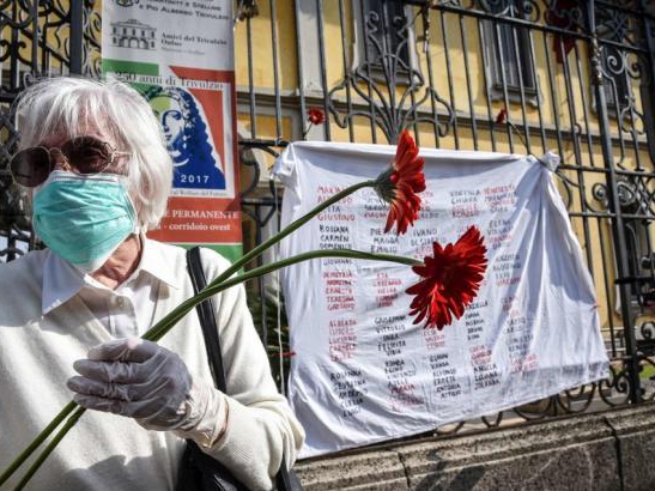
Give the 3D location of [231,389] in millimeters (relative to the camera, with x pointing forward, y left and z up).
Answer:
(1355, 217, -326)

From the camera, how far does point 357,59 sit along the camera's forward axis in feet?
23.7

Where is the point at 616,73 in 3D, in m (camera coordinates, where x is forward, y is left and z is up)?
(4.74, -2.23, 1.33)

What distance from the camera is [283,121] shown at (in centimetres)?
729

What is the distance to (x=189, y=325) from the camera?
1.37m

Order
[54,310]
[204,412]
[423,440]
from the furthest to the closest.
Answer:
[423,440], [54,310], [204,412]

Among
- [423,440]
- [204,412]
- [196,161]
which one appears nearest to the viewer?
[204,412]

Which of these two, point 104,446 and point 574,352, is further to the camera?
point 574,352

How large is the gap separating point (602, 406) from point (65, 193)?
6471mm

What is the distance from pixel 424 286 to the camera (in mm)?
955

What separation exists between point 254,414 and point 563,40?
13.9 ft

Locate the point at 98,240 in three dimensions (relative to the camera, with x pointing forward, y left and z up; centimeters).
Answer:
(135, 52, 1)

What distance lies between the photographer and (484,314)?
3.50 meters

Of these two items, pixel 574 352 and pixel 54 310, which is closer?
pixel 54 310

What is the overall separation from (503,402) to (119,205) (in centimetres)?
273

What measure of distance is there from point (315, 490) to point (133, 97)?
6.53 ft

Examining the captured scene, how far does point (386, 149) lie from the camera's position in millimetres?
3290

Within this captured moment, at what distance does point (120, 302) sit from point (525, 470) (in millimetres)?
2842

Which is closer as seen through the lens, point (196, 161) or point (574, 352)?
point (196, 161)

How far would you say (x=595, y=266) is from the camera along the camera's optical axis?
27.5ft

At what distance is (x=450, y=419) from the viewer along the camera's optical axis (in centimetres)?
326

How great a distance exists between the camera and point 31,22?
2.79 meters

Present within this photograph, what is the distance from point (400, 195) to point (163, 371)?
19.1 inches
